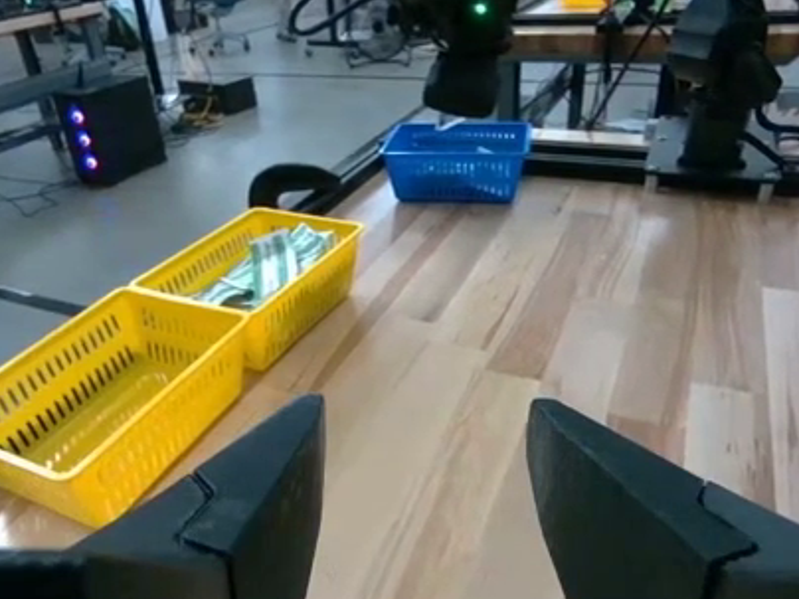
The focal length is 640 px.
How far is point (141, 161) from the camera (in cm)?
360.1
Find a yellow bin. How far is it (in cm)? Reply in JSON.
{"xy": [84, 418], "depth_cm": 41.7}
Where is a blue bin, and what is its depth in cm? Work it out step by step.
Pixel: (457, 163)
Endpoints: (386, 163), (523, 163)
Apparent size = 523 − 386 = 137 px
Physical size ≈ 14.0 cm
Depth = focal length × physical size / apparent size = 640 × 14.0 / 137 = 65.4 cm
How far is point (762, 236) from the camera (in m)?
0.578
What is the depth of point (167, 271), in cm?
47.6
